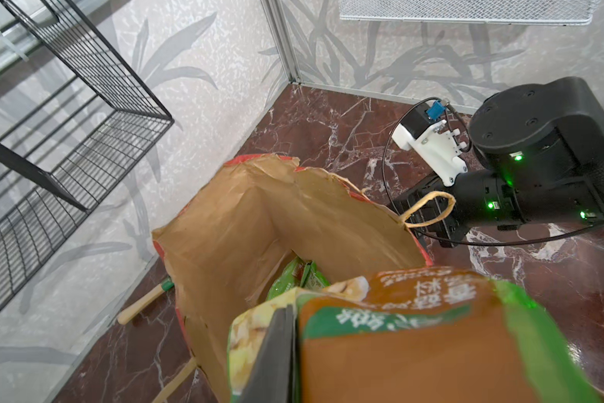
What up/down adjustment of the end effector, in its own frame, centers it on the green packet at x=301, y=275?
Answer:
down by 23.5 centimetres
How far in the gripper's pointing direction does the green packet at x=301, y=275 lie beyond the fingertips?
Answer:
23.9 centimetres
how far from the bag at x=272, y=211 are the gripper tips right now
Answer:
26.0 centimetres
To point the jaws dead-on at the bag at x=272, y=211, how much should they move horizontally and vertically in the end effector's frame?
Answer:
left by 3.1 centimetres; down by 11.4 centimetres
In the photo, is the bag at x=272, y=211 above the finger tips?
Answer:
yes
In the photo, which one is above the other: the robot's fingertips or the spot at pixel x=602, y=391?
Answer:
the robot's fingertips
